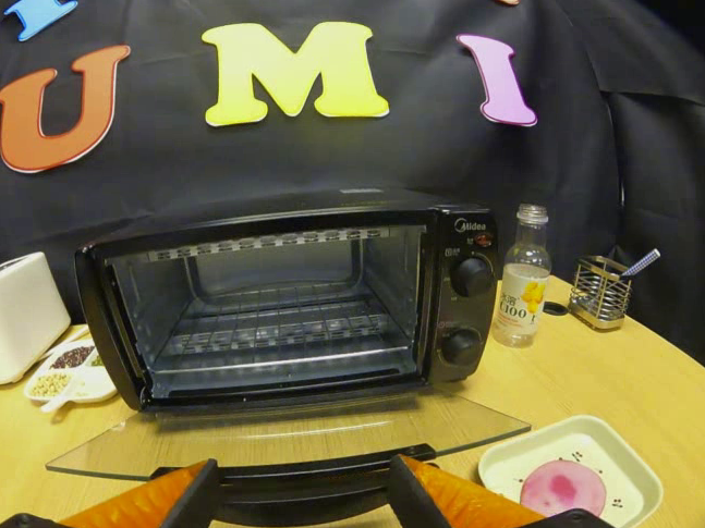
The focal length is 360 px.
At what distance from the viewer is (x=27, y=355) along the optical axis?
0.976 feet

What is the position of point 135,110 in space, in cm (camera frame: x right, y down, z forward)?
(-35.9, -33.1, 47.2)

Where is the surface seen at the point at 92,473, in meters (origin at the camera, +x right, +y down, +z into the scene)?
(-0.215, 0.190, 0.177)

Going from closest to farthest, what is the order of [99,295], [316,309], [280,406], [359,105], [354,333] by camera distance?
1. [99,295]
2. [280,406]
3. [354,333]
4. [316,309]
5. [359,105]

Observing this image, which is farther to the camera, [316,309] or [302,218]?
[316,309]

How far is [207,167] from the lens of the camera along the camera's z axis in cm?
53.6

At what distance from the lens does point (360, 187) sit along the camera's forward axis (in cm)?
61.6

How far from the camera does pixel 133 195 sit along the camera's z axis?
0.51 metres

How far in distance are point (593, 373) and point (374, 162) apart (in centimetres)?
51.3

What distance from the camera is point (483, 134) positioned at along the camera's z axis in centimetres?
65.8

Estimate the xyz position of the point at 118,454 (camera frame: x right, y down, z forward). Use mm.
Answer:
(-201, 180, 206)

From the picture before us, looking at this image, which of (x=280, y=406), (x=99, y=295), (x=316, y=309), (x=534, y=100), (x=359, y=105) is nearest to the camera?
(x=99, y=295)

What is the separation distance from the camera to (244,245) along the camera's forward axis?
231 millimetres

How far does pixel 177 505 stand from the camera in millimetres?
78

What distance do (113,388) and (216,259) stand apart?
243 mm

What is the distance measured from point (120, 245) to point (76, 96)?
529 mm

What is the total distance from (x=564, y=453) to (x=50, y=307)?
0.69 m

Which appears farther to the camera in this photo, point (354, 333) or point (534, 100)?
point (534, 100)

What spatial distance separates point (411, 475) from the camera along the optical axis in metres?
0.11

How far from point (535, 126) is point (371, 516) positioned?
0.86 m

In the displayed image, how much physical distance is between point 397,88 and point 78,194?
2.038 feet

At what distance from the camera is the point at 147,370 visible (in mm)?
254

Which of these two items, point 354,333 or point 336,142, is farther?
point 336,142
